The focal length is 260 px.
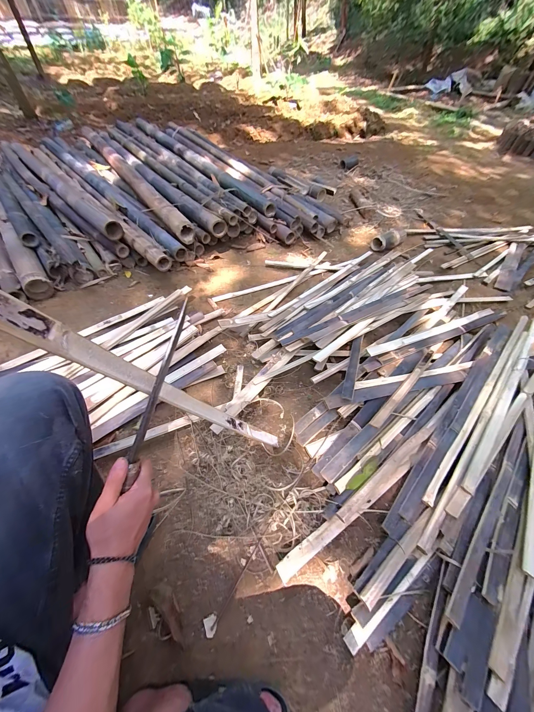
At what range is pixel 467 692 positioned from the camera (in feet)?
1.371

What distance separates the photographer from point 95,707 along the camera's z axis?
0.245m

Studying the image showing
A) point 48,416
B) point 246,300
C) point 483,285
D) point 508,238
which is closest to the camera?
point 48,416

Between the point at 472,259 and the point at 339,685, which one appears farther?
the point at 472,259

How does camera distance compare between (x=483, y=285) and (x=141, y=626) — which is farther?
(x=483, y=285)

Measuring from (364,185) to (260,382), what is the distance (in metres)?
2.379

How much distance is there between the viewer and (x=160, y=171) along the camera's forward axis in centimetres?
177.1

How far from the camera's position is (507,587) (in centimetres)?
50.9

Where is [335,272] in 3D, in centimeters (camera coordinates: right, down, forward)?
(34.9, -42.6, 132.7)

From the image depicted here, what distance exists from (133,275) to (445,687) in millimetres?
1587

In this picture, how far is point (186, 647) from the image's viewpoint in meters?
0.490

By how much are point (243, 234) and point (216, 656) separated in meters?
1.653

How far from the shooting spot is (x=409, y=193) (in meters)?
2.254

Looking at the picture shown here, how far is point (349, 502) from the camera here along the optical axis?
1.863ft

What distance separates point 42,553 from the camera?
1.108 ft

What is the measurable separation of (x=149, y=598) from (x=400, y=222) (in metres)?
2.346

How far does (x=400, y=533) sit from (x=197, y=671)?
47.4cm

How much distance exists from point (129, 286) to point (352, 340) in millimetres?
1019

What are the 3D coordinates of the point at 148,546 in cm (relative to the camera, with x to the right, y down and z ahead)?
(-26.5, 42.4, 57.7)

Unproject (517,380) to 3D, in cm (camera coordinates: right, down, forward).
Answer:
(80.7, 7.9, 83.3)

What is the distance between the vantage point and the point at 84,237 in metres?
1.323

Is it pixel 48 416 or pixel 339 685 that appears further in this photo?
pixel 339 685

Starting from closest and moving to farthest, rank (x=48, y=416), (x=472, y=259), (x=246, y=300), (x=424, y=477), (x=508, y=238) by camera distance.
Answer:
(x=48, y=416)
(x=424, y=477)
(x=246, y=300)
(x=472, y=259)
(x=508, y=238)
